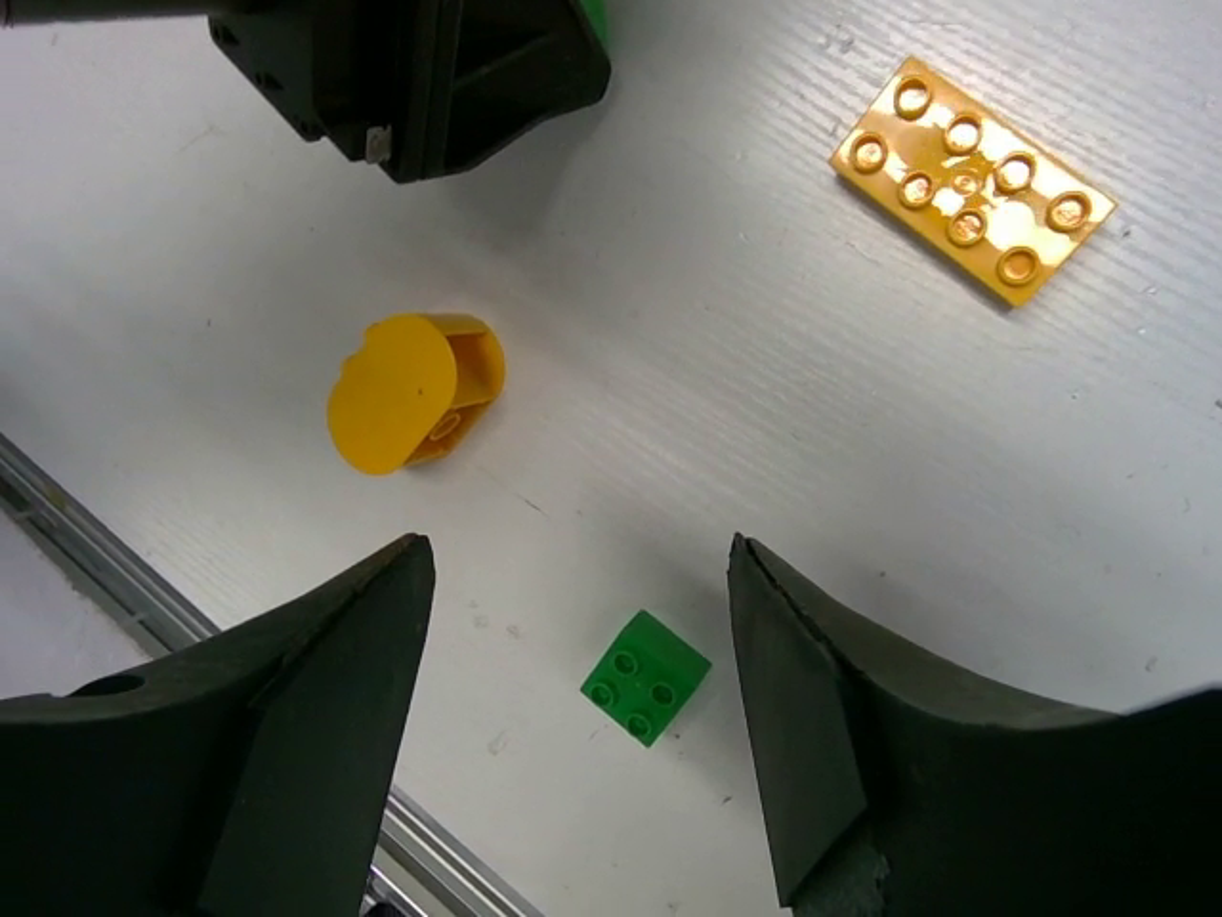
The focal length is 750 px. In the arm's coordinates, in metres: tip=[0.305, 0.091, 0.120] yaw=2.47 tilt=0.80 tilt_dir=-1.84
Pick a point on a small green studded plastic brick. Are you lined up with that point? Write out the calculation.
Small green studded plastic brick: at (652, 673)
Spot straight below the gripper: (716, 470)
Error right in the picture ≈ -0.016 m
Error up in the picture ≈ -0.067 m
Picture right, in the arm's axes = (cos(yaw), sin(yaw)) = (cos(2.47), sin(2.47)) = (-0.783, 0.622)
Picture up, in the arm's axes = (-sin(yaw), cos(yaw)) = (-0.622, -0.783)
Move = error right × picture right + error up × picture up = -0.016 × (-0.783, 0.622) + (-0.067) × (-0.622, -0.783) = (0.054, 0.043) m
Goal = tip + move = (0.305, 0.091) + (0.054, 0.043) = (0.359, 0.134) m
Length of the move = √(0.054² + 0.043²) = 0.069 m
Lined up (within 0.02 m)? 0.069 ≥ 0.02, so no
